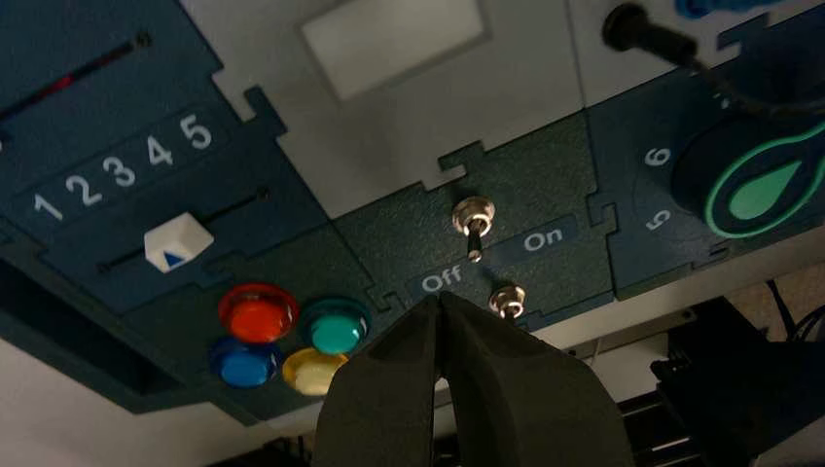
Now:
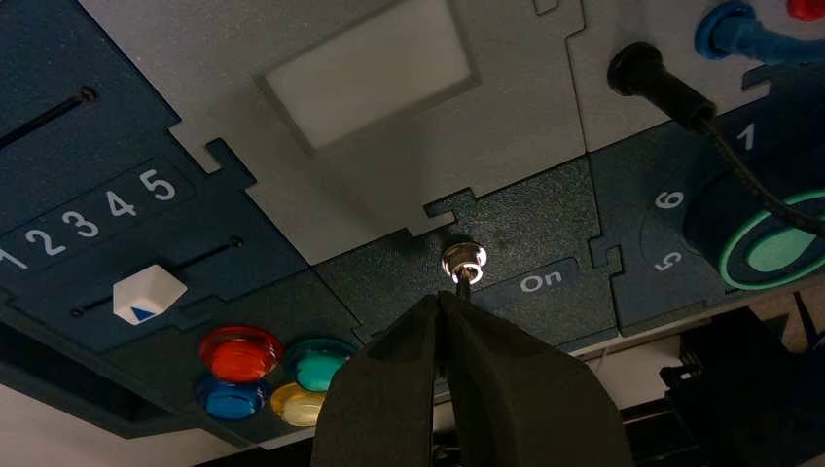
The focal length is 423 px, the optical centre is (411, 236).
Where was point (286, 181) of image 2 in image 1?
[314, 130]
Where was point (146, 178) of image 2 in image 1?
[186, 124]
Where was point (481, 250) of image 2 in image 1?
[489, 204]
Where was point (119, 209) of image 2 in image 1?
[157, 156]
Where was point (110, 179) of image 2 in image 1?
[152, 125]
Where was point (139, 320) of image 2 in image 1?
[169, 266]
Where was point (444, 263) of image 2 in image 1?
[455, 217]
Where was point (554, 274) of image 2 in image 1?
[555, 232]
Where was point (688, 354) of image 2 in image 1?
[676, 352]
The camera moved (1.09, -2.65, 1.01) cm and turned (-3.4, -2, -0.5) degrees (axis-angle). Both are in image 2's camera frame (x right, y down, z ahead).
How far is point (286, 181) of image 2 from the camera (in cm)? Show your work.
Match in image 1: (314, 130)
Lens distortion: small
Without the rotation = (314, 130) rotated by (3.4, 2, 0.5) degrees = (329, 103)
Parallax in y = 103 - 181 = -78 px
Pixels from centre = 103 - 236 = -133 px
Depth = (focal length * move down - pixels from centre * move ahead) / parallax = (423 * (-2.65) - (-133) * 1.01) / (-78) = (-1120.95 - (-134.33)) / (-78) = -986.62 / (-78) = 12.6 cm
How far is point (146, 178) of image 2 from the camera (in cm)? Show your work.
Match in image 1: (186, 124)
Lens distortion: small
Without the rotation = (186, 124) rotated by (3.4, 2, 0.5) degrees = (202, 97)
Parallax in y = 97 - 178 = -81 px
Pixels from centre = 97 - 236 = -139 px
Depth = (focal length * move down - pixels from centre * move ahead) / parallax = (423 * (-2.65) - (-139) * 1.01) / (-81) = (-1120.95 - (-140.39)) / (-81) = -980.56 / (-81) = 12.1 cm
